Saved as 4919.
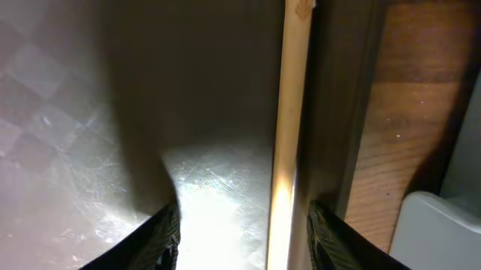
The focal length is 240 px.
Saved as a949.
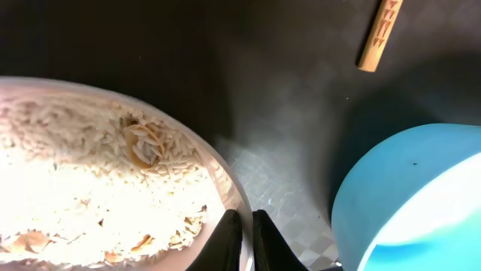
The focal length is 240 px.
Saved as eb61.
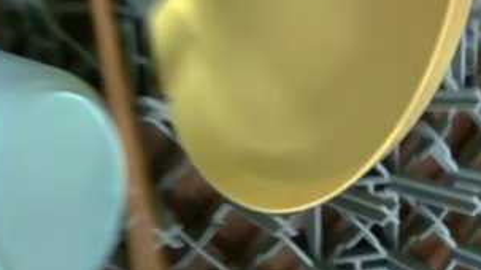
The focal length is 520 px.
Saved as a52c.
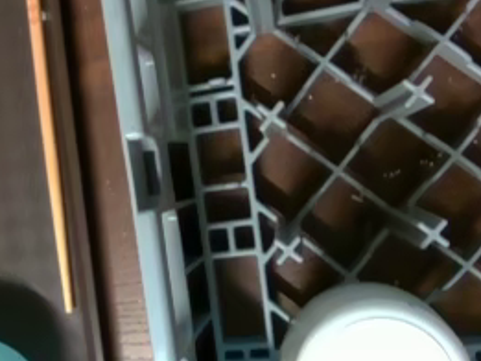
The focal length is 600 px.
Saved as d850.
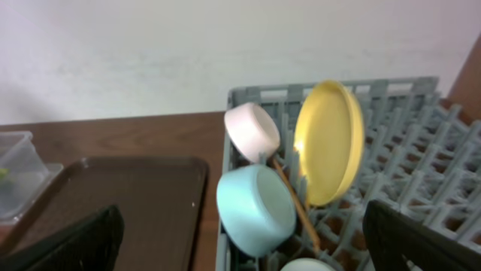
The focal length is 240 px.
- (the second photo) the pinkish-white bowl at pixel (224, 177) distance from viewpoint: 108 mm
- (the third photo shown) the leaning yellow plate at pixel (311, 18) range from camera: 201 mm
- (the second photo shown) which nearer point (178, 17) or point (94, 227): Point (178, 17)
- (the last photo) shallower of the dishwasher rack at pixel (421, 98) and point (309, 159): Point (309, 159)
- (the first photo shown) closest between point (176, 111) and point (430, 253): Point (176, 111)
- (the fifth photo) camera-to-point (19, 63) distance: 575 mm
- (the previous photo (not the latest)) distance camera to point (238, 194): 324 mm
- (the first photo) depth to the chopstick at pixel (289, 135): 87 mm
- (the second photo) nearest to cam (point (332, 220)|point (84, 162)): Point (84, 162)
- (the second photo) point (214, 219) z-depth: 117 mm
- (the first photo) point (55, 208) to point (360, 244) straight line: 100 mm
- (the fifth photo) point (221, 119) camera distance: 627 mm
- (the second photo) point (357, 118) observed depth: 124 mm
